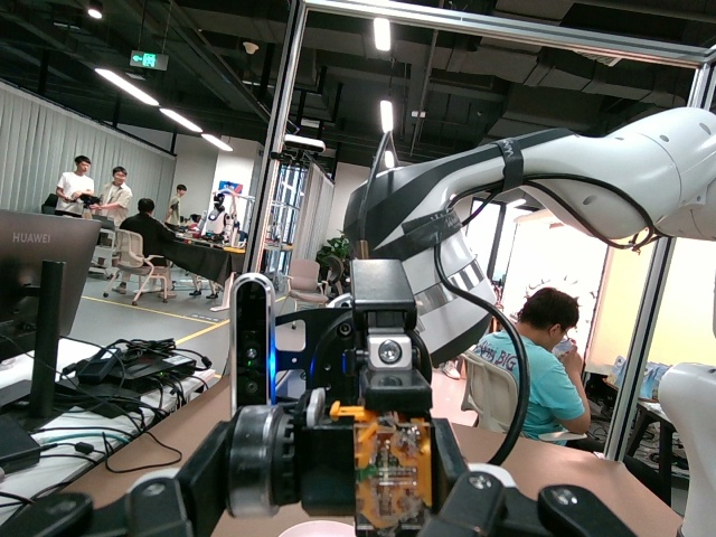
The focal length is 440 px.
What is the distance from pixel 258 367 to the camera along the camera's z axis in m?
0.20

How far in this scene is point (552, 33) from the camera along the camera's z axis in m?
1.25

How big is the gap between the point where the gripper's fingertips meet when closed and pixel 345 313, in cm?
8.7

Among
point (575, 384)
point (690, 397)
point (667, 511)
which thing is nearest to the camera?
point (690, 397)

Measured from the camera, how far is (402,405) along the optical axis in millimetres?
158

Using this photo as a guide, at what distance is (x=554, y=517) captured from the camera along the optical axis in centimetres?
9.8

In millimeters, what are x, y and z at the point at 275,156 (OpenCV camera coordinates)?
(-256, -350, 1293)

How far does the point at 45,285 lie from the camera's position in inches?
35.22

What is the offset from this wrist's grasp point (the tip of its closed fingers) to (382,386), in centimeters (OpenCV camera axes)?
(1.8, -1.9, 0.1)

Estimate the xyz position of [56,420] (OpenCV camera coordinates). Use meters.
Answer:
(-0.645, 0.310, 0.909)

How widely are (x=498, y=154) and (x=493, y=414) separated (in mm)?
1484

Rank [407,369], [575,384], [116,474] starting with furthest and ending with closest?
1. [575,384]
2. [116,474]
3. [407,369]

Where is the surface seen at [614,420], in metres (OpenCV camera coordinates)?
(0.740, 0.429, 1.256)

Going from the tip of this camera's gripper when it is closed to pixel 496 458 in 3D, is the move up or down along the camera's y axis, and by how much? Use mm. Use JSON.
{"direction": "down", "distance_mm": 63}

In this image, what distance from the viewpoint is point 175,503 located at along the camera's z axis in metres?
0.11

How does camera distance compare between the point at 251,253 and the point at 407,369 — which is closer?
the point at 407,369

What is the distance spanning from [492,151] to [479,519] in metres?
0.40

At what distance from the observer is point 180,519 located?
0.10m

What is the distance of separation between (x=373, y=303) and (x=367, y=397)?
0.04 m

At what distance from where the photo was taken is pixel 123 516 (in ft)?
0.35

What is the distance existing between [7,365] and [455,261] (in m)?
1.15

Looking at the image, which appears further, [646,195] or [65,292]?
[65,292]

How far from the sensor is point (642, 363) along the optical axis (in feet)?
4.01

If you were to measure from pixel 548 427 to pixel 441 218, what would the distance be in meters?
1.47

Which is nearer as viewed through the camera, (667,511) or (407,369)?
(407,369)

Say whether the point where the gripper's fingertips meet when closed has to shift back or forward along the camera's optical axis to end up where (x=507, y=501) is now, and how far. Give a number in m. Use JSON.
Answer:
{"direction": "back", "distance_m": 0.057}

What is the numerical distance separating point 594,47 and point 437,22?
46.1 centimetres
